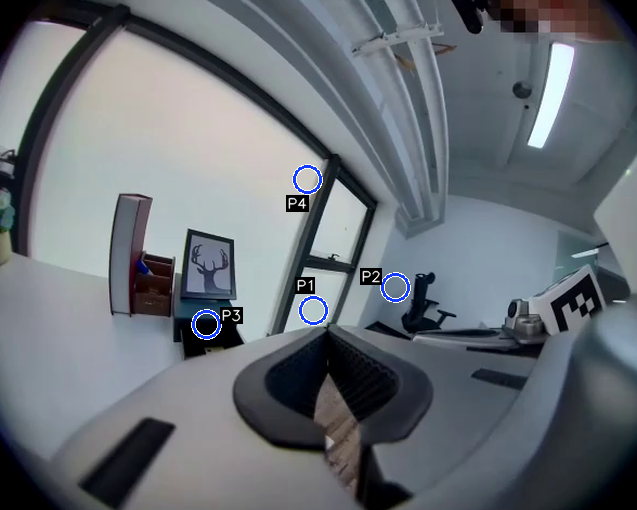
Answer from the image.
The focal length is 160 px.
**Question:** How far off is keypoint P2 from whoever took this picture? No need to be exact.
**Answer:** 8 feet.

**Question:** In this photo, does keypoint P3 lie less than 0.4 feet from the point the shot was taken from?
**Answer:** No.

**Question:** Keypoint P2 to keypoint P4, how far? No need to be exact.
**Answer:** 7 feet.

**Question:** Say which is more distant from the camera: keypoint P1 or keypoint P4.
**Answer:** Keypoint P1.

